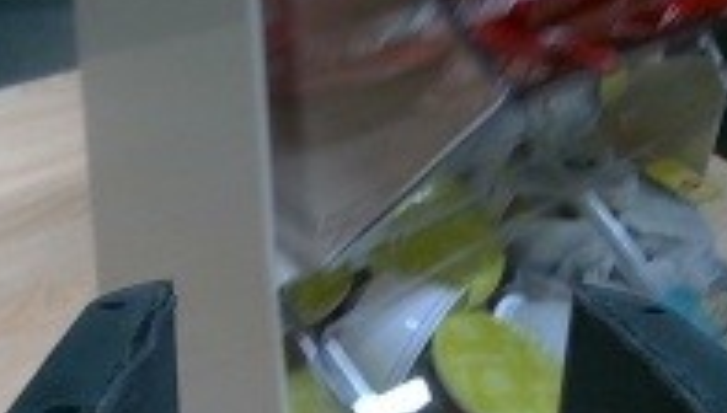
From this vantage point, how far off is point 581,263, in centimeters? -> 32.4 centimeters from the camera.
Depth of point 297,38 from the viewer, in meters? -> The camera is 0.180 meters from point 297,38.
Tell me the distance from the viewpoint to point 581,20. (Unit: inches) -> Somewhere near 6.0 inches.
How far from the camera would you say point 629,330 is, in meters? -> Its depth is about 0.090 meters.
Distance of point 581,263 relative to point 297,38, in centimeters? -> About 18.6 centimeters.
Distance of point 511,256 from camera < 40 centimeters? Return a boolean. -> True
